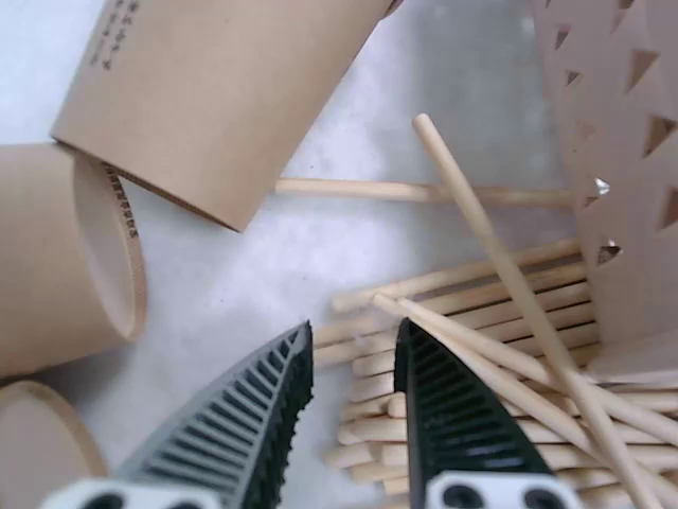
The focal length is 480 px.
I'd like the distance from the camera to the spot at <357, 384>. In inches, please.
5.7 inches
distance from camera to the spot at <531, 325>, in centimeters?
14.1 centimeters
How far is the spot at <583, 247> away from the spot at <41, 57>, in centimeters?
21.1 centimeters
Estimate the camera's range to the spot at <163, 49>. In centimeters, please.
10.9 centimeters
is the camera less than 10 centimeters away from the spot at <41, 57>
No
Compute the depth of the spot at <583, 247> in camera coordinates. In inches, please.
5.8 inches
